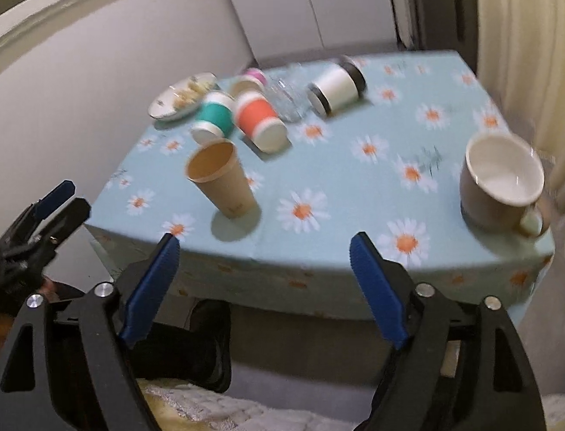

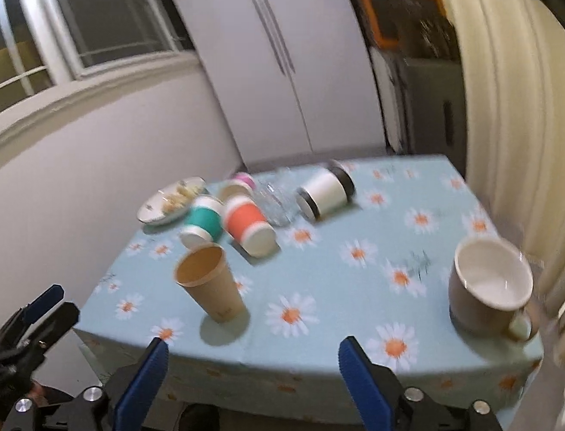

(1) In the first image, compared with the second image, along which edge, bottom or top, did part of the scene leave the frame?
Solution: top
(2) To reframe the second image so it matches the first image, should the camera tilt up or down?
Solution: down
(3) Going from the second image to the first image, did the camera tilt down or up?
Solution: down
